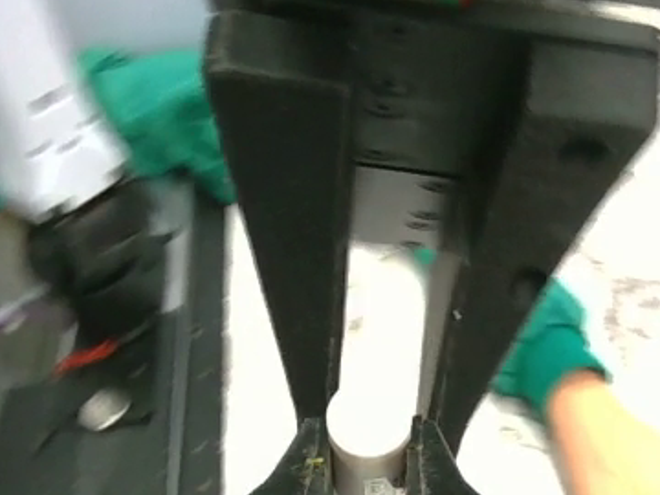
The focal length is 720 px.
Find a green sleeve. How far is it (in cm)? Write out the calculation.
Position in the image: (549, 351)
Opposite edges: (533, 409), (584, 319)
Apparent span = sqrt((584 - 533)^2 + (409 - 319)^2) = 103 px
True span ≈ 7.1 cm
Depth = focal length * true span / apparent span = 720 * 7.1 / 103 = 49.6 cm
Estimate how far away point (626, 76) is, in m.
0.11
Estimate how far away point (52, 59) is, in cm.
39.5
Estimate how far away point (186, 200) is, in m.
0.68
